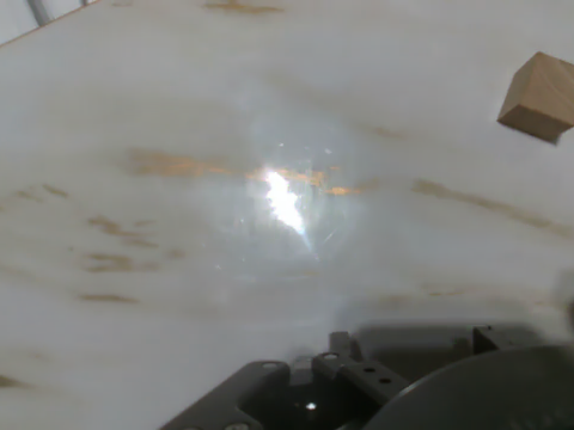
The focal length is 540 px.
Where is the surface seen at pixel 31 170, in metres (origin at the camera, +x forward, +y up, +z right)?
(0.297, 0.024, -0.135)

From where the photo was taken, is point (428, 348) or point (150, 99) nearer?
point (428, 348)

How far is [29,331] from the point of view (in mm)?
289

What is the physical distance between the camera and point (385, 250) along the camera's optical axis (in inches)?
11.08

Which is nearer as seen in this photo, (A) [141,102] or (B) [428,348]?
(B) [428,348]

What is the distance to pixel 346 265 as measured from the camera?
282 mm

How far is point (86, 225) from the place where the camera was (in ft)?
0.959

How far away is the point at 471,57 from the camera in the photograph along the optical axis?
0.288 meters

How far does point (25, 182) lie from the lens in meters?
0.296

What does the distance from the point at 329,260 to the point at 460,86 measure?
11.8cm

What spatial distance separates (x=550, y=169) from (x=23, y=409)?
30.1 centimetres

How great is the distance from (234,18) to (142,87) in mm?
62

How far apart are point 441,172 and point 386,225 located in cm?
4.1

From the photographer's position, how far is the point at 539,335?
27.3 centimetres

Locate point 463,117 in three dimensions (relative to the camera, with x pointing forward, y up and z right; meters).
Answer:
(0.285, 0.052, 0.094)

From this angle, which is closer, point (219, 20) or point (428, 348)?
point (428, 348)

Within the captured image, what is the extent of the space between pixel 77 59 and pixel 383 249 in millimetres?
194

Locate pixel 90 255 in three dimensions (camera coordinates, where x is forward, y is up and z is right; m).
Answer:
(0.291, -0.021, -0.103)

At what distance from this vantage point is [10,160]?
0.298 meters

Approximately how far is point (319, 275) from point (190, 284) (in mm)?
68

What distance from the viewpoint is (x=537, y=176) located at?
0.918 feet
